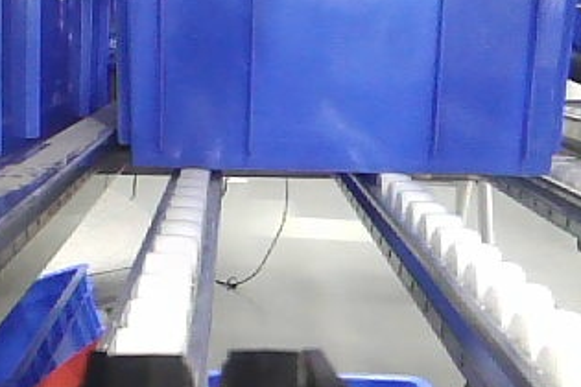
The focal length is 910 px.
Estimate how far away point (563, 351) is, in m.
0.338
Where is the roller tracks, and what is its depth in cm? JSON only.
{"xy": [170, 253], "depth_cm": 42.2}
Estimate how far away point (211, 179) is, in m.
0.674
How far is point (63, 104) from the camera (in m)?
0.854
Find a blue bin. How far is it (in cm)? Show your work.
Location: (345, 30)
Edge pixels: (118, 48), (569, 48)
Size in pixels = 569 - 118 = 451 px
Actual size: about 32.8 cm
Distance from the camera = focal length * actual size / size in pixels = 910 * 32.8 / 451 = 66.2 cm
